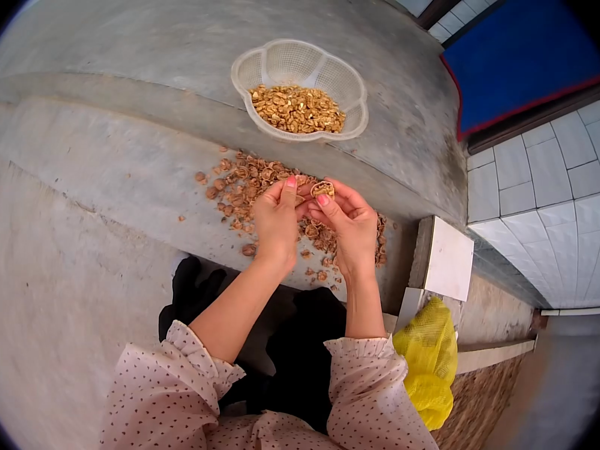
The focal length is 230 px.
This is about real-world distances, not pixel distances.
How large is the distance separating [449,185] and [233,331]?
683mm

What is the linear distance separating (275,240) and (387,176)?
367 mm

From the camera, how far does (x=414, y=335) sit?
0.493m

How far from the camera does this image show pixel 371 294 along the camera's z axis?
0.929ft

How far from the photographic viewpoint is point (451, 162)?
616 mm

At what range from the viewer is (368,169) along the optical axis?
1.649ft

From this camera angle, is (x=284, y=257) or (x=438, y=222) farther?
(x=438, y=222)

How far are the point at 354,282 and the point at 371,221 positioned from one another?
0.084 meters

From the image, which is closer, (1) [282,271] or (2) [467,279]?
(1) [282,271]

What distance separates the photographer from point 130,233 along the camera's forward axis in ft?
1.944

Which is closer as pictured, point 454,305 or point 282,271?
point 282,271

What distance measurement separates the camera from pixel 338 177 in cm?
57.6

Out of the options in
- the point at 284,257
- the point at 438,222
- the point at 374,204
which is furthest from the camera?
the point at 374,204

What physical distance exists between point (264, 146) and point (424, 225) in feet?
1.670

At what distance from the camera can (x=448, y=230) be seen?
0.599 metres

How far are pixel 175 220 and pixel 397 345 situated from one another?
2.169 feet

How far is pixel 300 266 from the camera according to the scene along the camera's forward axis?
0.625 m

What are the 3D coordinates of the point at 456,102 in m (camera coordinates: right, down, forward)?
(0.697, -0.547, 0.737)

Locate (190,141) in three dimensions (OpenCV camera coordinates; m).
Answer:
(-0.297, -0.229, 0.551)

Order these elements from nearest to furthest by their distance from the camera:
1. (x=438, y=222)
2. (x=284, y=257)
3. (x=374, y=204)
(x=284, y=257) → (x=438, y=222) → (x=374, y=204)

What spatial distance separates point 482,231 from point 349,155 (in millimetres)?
558

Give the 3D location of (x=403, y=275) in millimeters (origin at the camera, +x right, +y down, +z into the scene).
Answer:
(353, 172, 719)

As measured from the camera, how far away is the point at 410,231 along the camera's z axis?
29.08 inches
